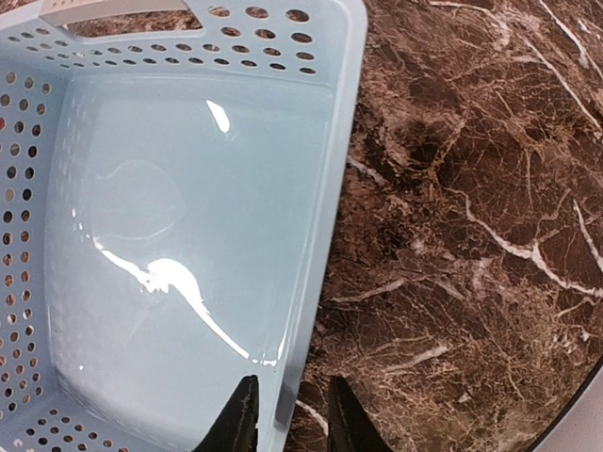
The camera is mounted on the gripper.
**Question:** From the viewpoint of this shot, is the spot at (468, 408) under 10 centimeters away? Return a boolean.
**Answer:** False

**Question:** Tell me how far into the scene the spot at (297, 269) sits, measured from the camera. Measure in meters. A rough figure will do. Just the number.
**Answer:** 0.17

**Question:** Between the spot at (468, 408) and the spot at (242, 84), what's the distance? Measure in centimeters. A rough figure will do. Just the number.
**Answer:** 25

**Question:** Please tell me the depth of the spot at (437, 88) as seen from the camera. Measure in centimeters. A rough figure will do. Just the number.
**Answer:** 16

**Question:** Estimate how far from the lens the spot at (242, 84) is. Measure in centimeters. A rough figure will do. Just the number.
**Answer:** 17

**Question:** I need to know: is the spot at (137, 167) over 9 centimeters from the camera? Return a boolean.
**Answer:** True

